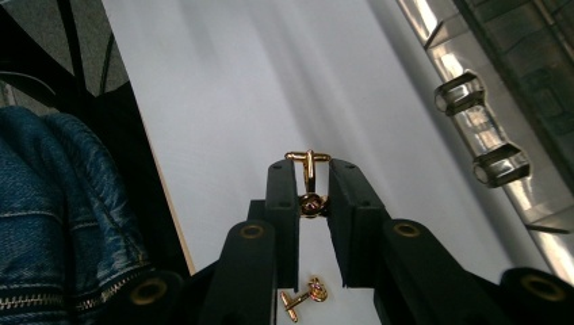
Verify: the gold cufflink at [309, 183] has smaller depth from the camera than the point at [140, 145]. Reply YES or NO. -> YES
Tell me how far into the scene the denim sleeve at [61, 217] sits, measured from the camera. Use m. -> 0.195 metres
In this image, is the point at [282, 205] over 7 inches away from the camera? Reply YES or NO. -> NO
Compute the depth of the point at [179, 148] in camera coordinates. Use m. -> 0.183 metres
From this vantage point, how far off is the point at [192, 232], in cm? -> 17.5 centimetres
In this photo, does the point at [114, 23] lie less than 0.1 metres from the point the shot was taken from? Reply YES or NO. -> NO
